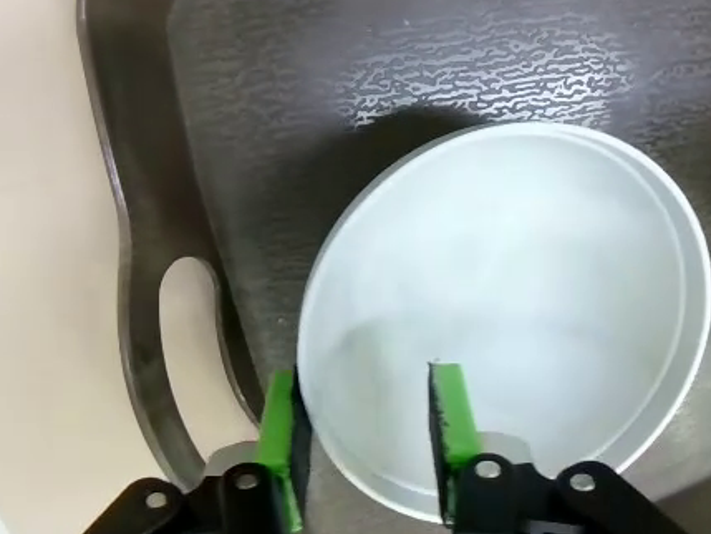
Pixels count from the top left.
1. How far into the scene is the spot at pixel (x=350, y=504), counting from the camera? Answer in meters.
Looks like 0.222 m.
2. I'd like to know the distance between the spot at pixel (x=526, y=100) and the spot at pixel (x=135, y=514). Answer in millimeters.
Around 158 mm.
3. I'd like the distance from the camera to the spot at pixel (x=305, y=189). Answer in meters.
I'd estimate 0.182 m.
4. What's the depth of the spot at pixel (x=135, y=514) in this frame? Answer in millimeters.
Its depth is about 97 mm.
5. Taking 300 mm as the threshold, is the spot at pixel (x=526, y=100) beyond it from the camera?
No.
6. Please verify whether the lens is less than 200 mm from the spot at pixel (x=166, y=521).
Yes.
